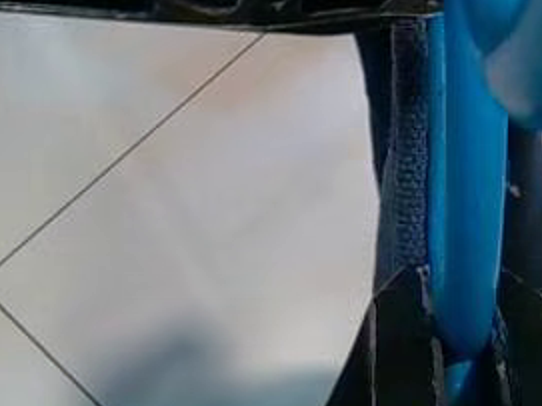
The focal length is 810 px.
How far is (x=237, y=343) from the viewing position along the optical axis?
871 mm

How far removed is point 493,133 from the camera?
7.3 centimetres

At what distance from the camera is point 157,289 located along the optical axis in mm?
916

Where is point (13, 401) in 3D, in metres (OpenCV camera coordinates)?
(-0.264, 0.204, 0.886)

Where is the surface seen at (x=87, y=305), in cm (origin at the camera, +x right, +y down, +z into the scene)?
(-19.7, 11.0, 92.1)

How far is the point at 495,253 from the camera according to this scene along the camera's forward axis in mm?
74

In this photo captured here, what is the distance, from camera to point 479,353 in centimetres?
7.8

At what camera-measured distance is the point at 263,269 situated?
90.4cm

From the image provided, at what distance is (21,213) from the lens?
98.5 centimetres

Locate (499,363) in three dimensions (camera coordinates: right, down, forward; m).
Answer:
(0.022, 0.015, 0.076)

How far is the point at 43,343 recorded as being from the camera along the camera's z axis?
0.91 meters

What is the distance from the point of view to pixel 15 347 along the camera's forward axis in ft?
3.00
